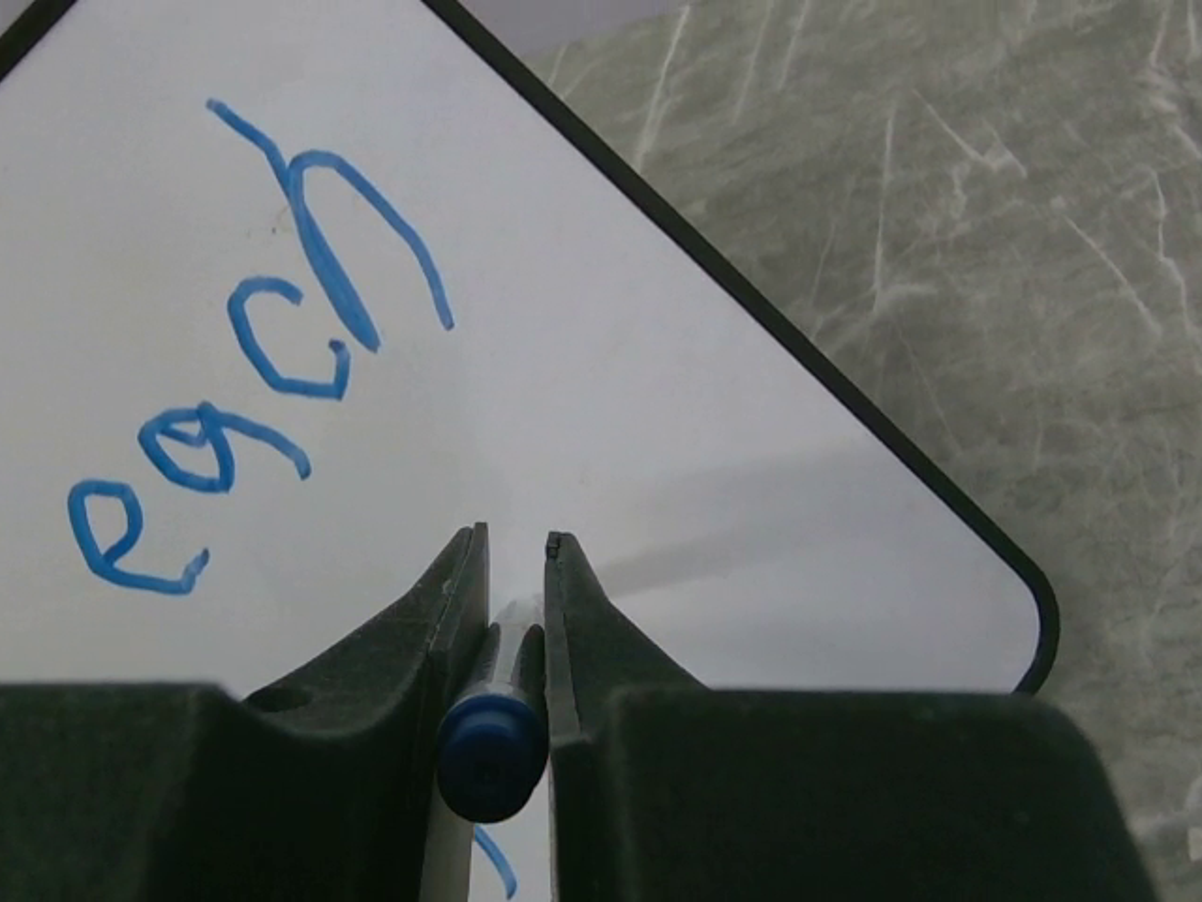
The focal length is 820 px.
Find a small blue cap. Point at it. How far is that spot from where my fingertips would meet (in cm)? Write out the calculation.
Where the fingertips would meet: pixel (518, 550), depth ≈ 14.9 cm
Small blue cap: pixel (493, 731), depth ≈ 8.0 cm
Ahead = object depth − fingertip depth = 8.0 − 14.9 = -6.9 cm
Right of the fingertips ≈ 0.0 cm
Down from the fingertips ≈ 0.9 cm
Straight-line distance = √(ahead² + right² + down²) = √((-6.9)² + 0.0² + 0.9²) = 7.0 cm
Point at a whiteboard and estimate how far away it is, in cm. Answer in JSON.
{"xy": [79, 324], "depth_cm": 17.6}
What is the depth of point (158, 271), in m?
0.178
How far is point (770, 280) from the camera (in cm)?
33.7
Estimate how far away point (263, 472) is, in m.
0.184
